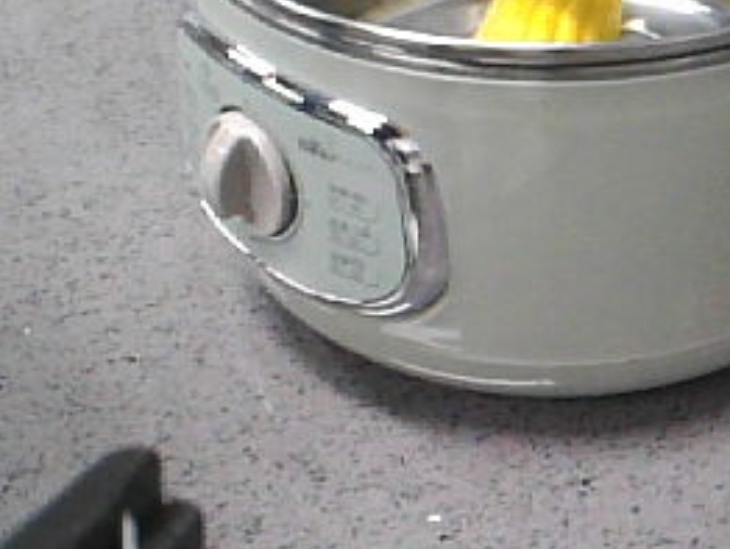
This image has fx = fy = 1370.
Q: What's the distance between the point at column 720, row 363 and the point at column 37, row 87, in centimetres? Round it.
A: 34cm
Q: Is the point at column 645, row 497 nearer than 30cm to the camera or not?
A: no
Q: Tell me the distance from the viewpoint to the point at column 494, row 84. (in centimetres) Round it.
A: 35cm
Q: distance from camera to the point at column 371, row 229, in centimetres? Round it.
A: 38cm
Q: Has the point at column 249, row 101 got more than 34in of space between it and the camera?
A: no
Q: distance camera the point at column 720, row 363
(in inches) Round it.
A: 16in
